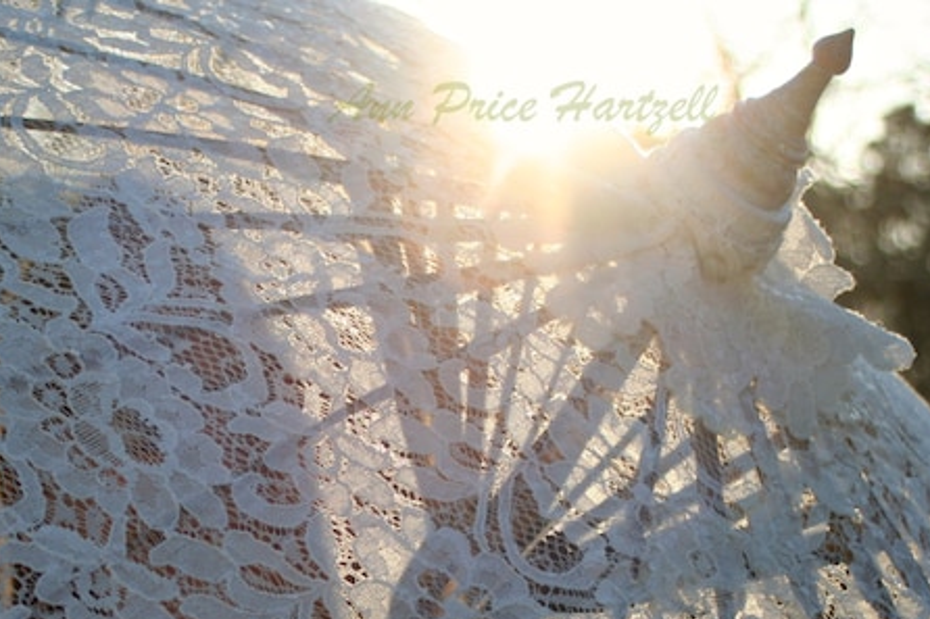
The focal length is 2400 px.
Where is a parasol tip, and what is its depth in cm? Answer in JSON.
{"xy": [757, 163], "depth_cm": 88.3}
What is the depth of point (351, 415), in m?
0.836
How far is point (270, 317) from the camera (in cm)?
84.6
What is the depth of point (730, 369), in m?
0.904
